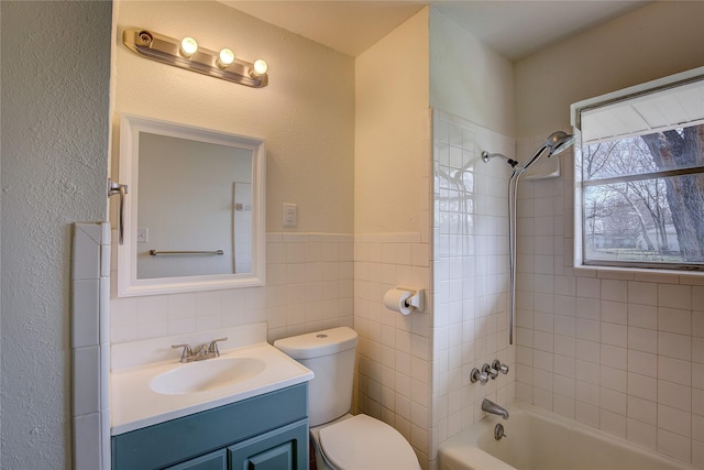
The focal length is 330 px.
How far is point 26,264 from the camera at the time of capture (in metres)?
0.75

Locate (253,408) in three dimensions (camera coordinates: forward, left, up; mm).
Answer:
(1220, 362, -638)

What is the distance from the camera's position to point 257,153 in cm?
167

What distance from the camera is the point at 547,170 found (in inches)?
74.4

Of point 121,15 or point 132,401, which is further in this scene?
point 121,15

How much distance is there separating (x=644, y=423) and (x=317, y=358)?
5.21 ft

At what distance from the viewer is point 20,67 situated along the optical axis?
2.43 ft

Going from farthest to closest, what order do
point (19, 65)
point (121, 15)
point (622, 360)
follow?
point (622, 360), point (121, 15), point (19, 65)

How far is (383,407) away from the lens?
1.79 m

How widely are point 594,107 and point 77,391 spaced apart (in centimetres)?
244

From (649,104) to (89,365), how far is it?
98.3 inches

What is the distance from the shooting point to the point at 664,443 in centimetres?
153

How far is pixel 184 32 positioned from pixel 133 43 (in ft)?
0.78

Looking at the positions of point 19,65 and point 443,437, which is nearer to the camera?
point 19,65

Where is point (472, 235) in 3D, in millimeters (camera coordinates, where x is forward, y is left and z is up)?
(1757, -637, 0)

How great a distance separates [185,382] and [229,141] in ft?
3.59

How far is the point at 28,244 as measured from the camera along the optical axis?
752 mm

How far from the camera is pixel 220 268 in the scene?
159cm

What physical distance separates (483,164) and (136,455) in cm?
192

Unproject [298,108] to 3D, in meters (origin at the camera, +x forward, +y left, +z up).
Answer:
(1.81, 0.29, 0.69)

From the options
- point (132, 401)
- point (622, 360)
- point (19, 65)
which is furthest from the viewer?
point (622, 360)

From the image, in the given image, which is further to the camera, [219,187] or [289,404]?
[219,187]

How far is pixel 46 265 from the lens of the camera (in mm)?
769
